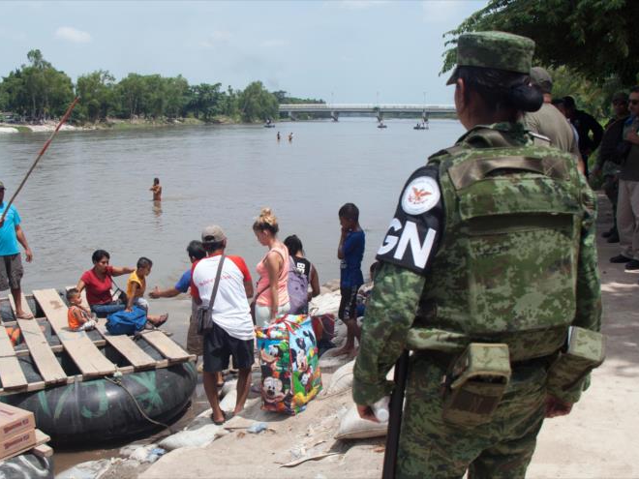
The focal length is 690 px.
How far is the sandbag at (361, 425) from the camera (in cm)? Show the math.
Edge pixels: (338, 423), (387, 423)
Physical size ~ 34.1 cm
Size in the image = 387 - 338 = 49 px
Distance = focal length * physical size / size in the image = 690 * 34.1 / 49 = 480.2 cm
